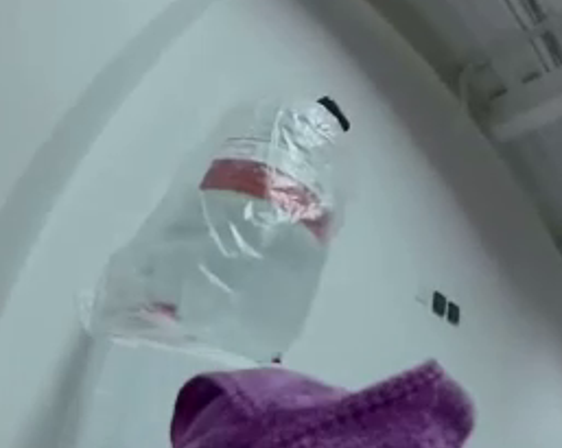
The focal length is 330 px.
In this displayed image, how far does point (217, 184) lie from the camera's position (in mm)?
460

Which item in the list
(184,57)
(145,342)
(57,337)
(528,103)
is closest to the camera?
(145,342)

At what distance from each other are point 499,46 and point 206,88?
180.2 cm

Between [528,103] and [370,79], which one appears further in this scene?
[528,103]

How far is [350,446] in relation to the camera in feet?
0.240

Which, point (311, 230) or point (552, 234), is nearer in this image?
point (311, 230)

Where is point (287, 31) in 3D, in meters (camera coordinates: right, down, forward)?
(0.008, -0.756, 1.285)

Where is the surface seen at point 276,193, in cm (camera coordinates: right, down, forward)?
(-0.6, -4.1, 45.6)

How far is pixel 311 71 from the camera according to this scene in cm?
127.6

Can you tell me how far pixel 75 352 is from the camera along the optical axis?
583 mm

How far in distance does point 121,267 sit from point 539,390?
2541mm

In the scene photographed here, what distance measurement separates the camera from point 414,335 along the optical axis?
111.6cm

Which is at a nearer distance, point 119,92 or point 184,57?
point 119,92

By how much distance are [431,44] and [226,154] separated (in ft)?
6.440

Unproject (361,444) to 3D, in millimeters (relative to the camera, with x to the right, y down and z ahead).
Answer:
(21, 58, 73)

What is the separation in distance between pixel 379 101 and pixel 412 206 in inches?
19.76

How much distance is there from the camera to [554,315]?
6.854 ft

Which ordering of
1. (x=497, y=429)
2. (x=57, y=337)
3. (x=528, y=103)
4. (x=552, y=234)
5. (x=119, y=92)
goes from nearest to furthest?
(x=57, y=337) < (x=119, y=92) < (x=497, y=429) < (x=528, y=103) < (x=552, y=234)

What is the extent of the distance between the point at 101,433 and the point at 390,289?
41.39 inches

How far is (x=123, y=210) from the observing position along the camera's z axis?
739 millimetres

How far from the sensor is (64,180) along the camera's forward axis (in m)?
0.678

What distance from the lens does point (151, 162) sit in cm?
81.4

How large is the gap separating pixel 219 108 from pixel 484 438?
1.778 meters
